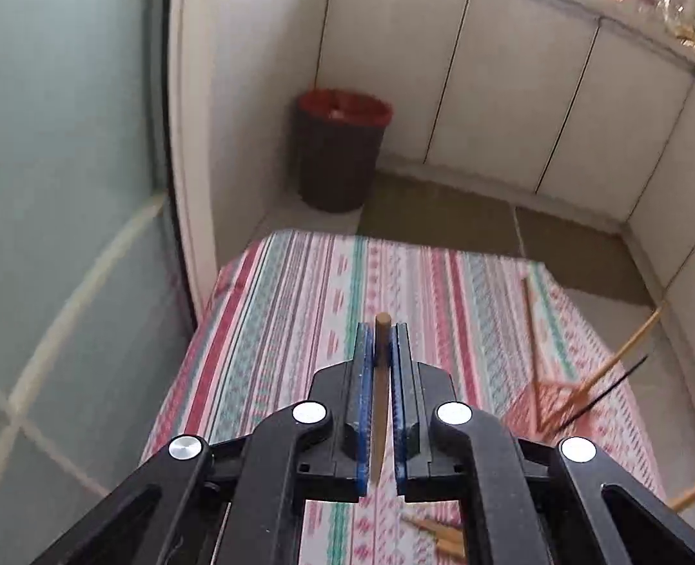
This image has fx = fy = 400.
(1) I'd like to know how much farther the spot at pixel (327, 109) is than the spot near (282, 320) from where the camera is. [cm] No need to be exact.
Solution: 60 centimeters
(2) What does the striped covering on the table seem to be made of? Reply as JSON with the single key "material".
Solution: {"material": "fabric"}
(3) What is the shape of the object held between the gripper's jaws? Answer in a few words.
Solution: A long, thin rod
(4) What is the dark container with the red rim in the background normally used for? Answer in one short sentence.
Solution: It is normally used for holding rubbish.
